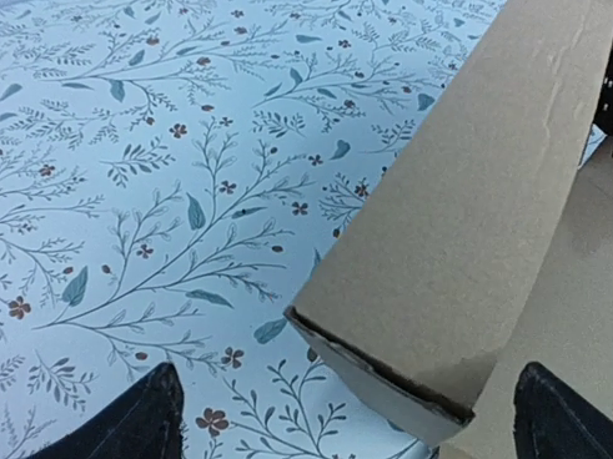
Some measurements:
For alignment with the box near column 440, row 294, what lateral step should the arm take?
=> 2.5 cm to the right
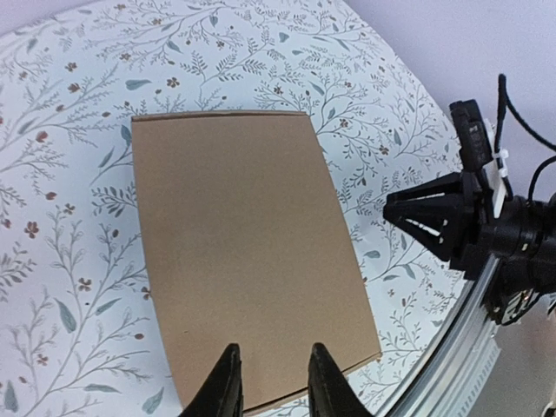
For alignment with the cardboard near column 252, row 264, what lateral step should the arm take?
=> 1.9 cm to the left
